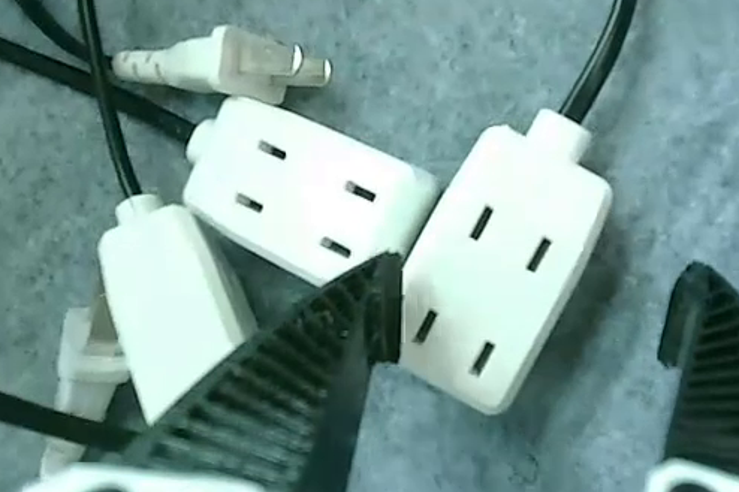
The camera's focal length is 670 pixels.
Query: What is the true 3D distance from the loose plug at (237, 62) to the white four-slot socket at (507, 257)?
Result: 80 mm.
Query: How far is the loose plug from where the picture was taken?
Result: 162 mm.
Query: Looking at this picture, how long is the white four-slot socket?
Result: 63 mm.
Query: In this image, is the white four-slot socket narrower than 17 mm? Yes or no?
Result: No.
